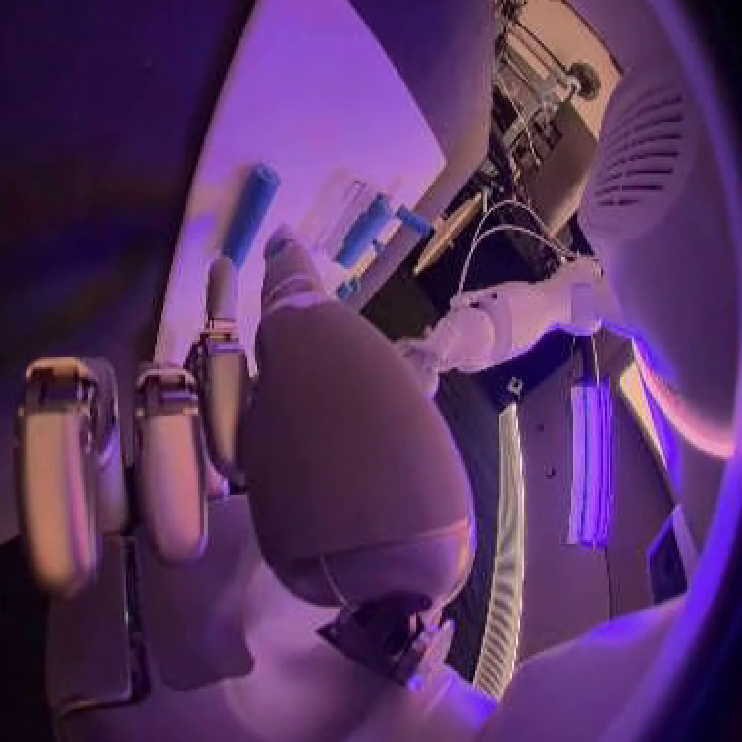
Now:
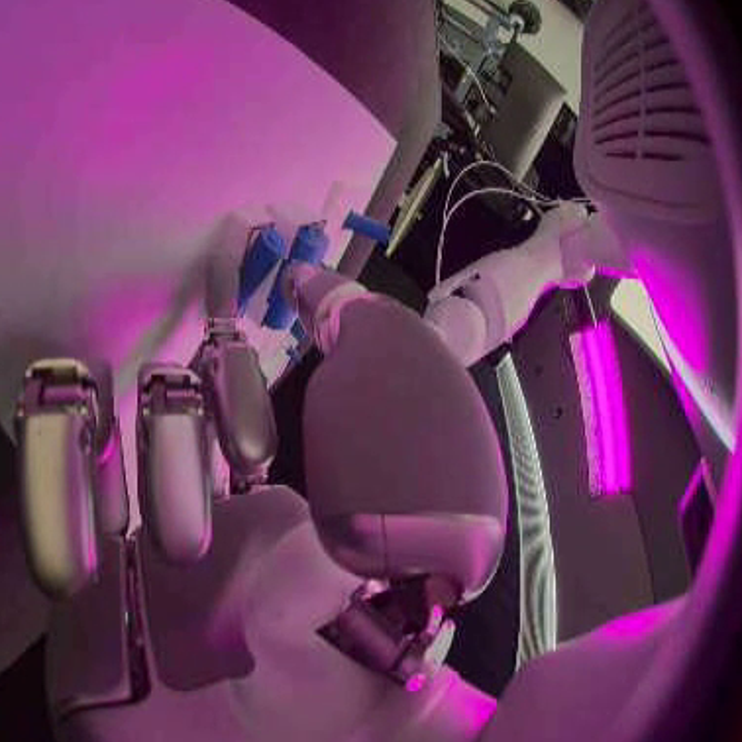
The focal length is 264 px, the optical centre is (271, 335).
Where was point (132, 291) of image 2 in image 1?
[285, 183]
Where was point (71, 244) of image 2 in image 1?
[278, 133]
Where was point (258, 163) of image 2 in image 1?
[364, 139]
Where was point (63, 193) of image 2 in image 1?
[289, 103]
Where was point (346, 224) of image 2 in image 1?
[397, 214]
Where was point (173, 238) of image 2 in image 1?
[314, 162]
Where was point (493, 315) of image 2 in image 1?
[503, 332]
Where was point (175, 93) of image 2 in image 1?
[347, 81]
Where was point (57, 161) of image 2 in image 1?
[295, 85]
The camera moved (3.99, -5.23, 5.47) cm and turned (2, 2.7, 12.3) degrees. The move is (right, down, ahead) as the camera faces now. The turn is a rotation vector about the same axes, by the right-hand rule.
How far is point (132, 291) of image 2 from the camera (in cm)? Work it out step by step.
In image 1: (285, 183)
Lens distortion: too large to triangulate
Estimated depth: about 9.3 cm
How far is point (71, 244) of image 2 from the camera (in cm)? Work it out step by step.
In image 1: (278, 133)
Lens distortion: too large to triangulate
Estimated depth: about 6.2 cm
